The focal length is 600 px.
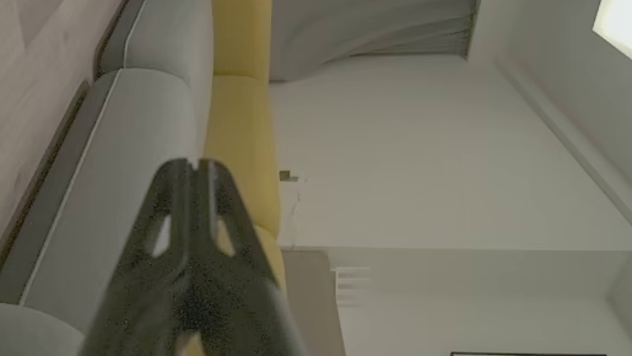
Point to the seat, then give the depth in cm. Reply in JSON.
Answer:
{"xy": [114, 173], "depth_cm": 137.7}

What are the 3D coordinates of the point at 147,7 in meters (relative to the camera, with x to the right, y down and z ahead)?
(-0.657, -0.669, 2.231)

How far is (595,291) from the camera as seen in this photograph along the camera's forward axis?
3.060 meters

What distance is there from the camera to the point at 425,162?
3.324 metres

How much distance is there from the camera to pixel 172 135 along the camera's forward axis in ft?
5.219

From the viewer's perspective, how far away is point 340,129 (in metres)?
3.497

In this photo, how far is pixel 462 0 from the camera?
4.090 m

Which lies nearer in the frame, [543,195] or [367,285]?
[367,285]

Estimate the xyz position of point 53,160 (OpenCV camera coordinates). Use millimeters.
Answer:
(-714, -44, 1547)

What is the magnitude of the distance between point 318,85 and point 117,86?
2269mm

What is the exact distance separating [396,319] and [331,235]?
1.537 ft

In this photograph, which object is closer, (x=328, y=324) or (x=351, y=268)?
(x=328, y=324)

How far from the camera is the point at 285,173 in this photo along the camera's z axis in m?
3.070

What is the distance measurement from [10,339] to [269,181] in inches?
71.98

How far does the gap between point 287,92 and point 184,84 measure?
6.223ft

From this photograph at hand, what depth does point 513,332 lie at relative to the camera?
286.1 centimetres

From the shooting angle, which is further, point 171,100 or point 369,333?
point 369,333

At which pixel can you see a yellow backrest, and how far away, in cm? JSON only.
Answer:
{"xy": [241, 52], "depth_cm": 315.4}

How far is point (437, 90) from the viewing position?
401.0cm
